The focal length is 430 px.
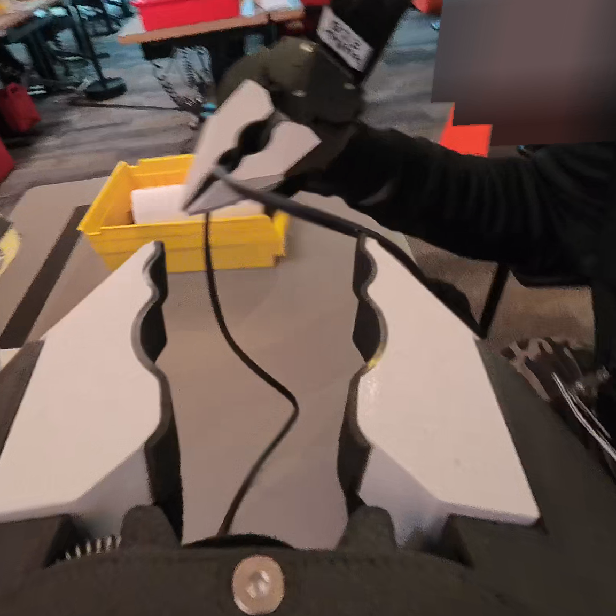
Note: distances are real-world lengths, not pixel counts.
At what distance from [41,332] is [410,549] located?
657mm

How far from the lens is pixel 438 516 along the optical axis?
0.065 meters

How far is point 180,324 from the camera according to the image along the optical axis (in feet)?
1.924

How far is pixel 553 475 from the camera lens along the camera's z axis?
7.1 centimetres

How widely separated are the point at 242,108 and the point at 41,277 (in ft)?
1.925

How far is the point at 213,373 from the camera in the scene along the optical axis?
1.725 ft

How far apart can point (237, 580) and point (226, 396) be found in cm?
46.4

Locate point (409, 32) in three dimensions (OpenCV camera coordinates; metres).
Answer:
(0.916, -2.584, 4.008)

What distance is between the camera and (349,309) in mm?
590

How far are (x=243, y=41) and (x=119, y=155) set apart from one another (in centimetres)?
104.4

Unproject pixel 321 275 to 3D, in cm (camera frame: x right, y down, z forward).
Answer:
(1.6, -5.1, 63.9)

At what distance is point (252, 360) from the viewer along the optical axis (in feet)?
1.753

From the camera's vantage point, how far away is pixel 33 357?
0.266ft

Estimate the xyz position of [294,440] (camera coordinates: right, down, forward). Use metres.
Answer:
(-0.018, 0.137, 0.462)

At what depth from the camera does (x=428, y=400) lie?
0.081m

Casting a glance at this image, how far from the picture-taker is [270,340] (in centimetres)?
55.8

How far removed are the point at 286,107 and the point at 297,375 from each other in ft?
1.038
